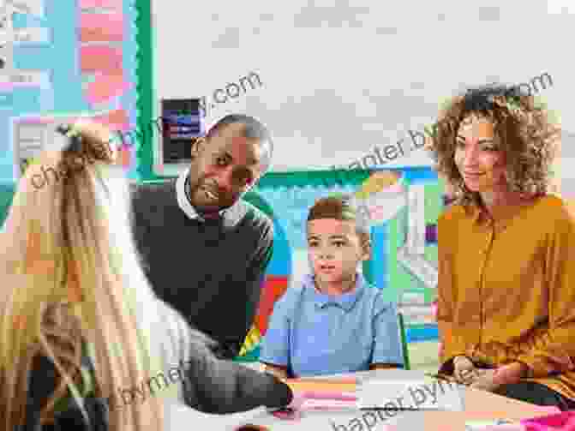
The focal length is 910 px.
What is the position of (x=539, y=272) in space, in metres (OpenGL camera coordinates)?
(0.79, -0.18, -2.85)

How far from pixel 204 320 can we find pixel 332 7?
4.01 feet

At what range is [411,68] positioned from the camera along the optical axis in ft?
11.0

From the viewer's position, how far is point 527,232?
2.88 meters

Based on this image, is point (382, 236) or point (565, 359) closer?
point (565, 359)

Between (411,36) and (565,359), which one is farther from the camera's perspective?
(411,36)

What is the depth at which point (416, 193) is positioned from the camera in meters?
3.45

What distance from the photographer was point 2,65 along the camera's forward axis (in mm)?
3076

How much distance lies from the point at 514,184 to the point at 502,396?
2.51 feet

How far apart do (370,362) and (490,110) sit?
92cm

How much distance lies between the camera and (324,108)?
331 centimetres

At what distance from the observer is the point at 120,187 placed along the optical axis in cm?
147

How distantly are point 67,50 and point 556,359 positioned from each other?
6.24 feet

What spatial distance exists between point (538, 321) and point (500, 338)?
13cm

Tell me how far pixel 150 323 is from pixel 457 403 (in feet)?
3.24

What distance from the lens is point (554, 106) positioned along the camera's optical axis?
11.5 feet

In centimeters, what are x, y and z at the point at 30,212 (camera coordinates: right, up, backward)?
(-39, 0, -139)

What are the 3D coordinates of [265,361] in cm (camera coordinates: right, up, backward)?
(-7, -48, -298)

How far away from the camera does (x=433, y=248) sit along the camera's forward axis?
3459 millimetres

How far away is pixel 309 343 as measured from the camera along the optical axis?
3.00 meters
